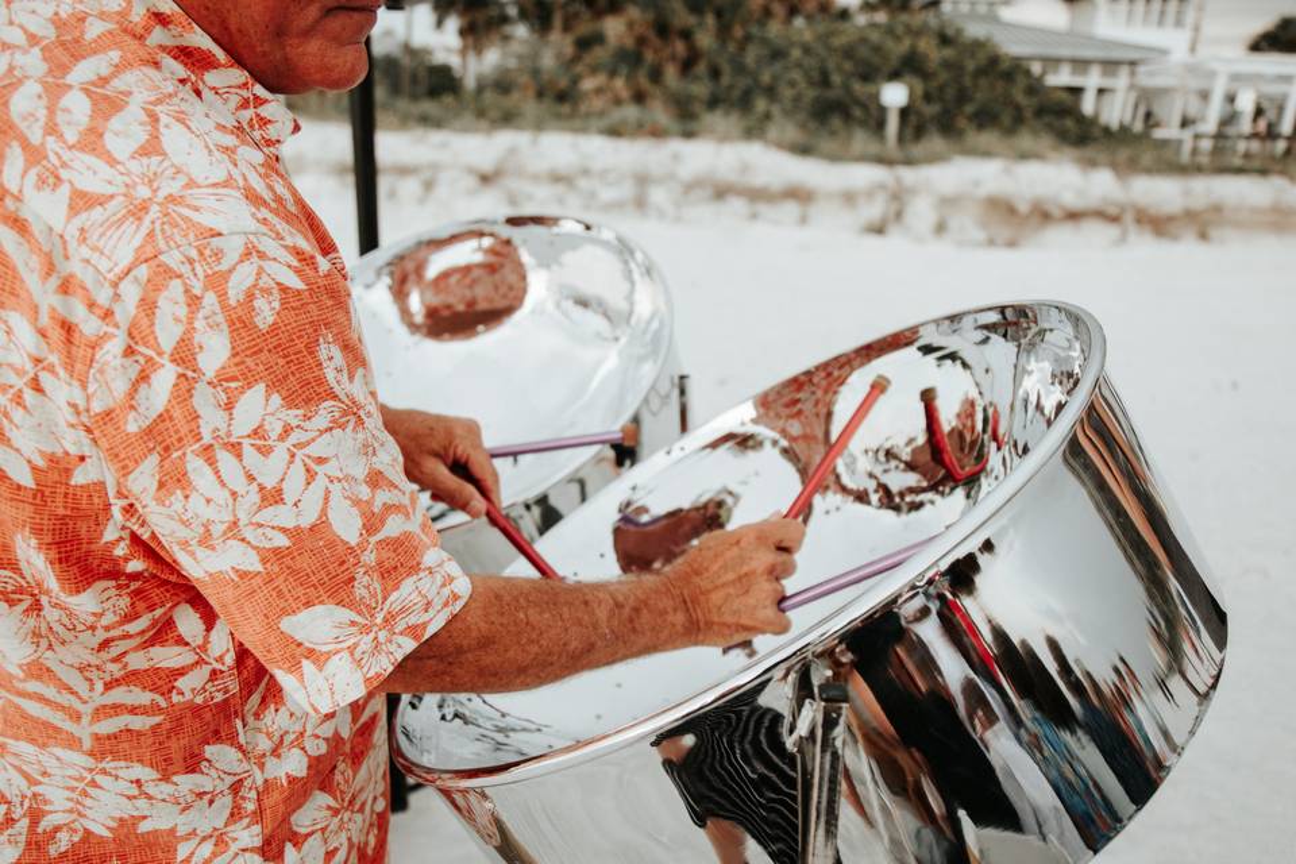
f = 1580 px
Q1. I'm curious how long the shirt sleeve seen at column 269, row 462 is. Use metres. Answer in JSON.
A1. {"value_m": 0.27}

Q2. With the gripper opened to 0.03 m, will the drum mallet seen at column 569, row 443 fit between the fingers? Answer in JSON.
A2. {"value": true}

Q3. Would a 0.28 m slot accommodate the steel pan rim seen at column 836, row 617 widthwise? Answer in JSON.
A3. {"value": false}

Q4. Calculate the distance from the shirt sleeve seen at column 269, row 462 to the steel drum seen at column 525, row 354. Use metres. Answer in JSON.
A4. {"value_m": 1.20}

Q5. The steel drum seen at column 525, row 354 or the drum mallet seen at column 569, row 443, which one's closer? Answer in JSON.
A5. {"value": "drum mallet"}

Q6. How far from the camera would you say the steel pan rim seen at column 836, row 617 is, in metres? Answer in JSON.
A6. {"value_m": 1.04}

